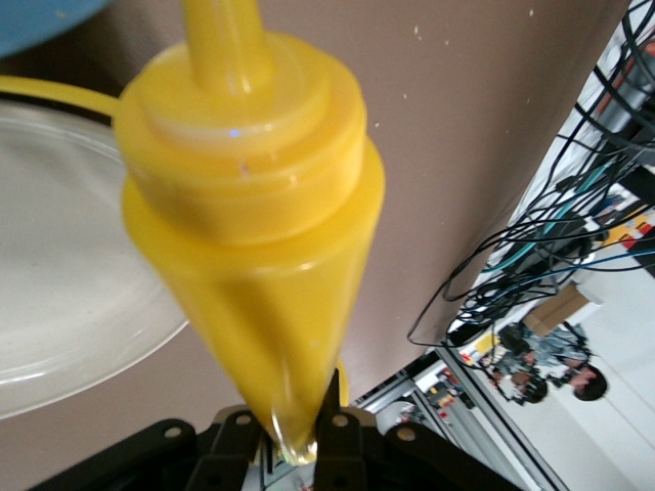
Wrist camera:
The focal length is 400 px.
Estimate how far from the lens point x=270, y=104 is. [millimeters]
~82 mm
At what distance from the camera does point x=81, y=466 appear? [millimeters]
~97 mm
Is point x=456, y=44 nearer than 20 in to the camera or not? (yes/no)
Yes
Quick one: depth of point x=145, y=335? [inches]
~10.1 in
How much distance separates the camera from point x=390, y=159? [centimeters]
~29.3 cm
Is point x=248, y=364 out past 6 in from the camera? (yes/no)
No
